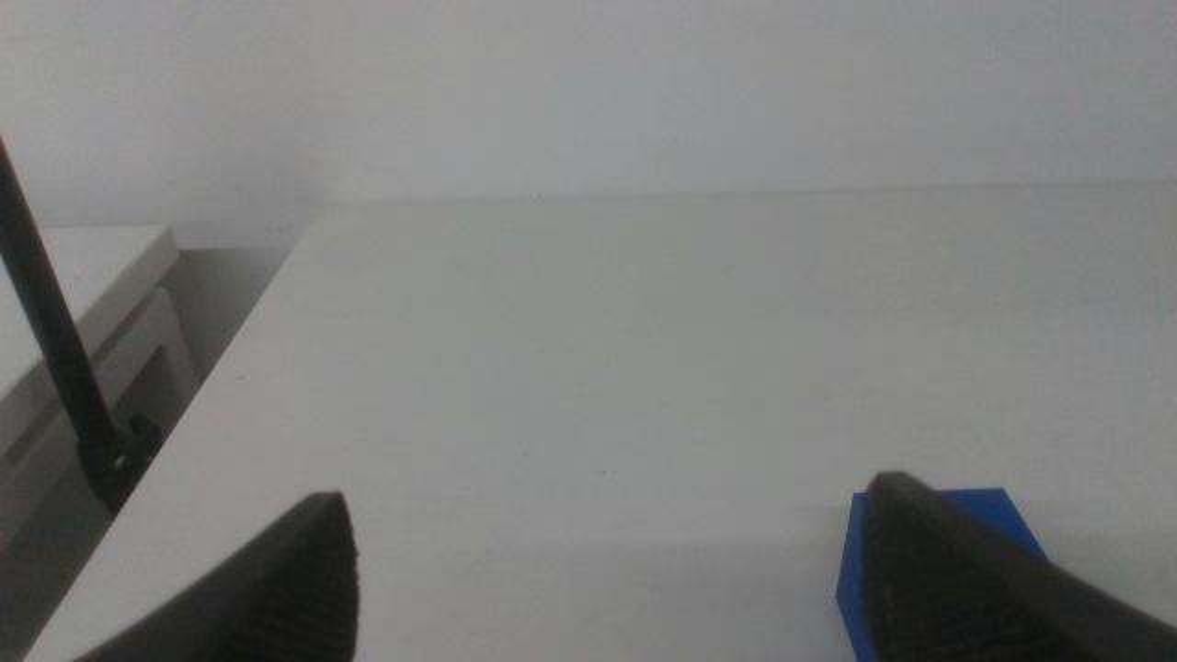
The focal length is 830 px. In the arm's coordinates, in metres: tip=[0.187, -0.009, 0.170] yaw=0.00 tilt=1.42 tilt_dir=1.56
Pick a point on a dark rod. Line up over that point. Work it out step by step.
Dark rod: pixel (26, 260)
Where the gripper would land: below the image
Offset right in the image ≈ -0.270 m
Offset up in the image ≈ 0.277 m
Image right, in the arm's axes = (cos(yaw), sin(yaw)) = (cos(0.00), sin(0.00)) = (1.000, 0.000)
Image up, in the arm's axes = (-sin(yaw), cos(yaw)) = (0.000, 1.000)
Move = offset right × image right + offset up × image up = -0.270 × (1.000, 0.000) + 0.277 × (0.000, 1.000) = (-0.270, 0.277) m
Target = tip + move = (0.187, -0.009) + (-0.270, 0.277) = (-0.083, 0.268) m
Distance to move = √((-0.270)² + 0.277²) = 0.387 m
Lined up already (within 0.02 m)? 0.387 ≥ 0.02, so no
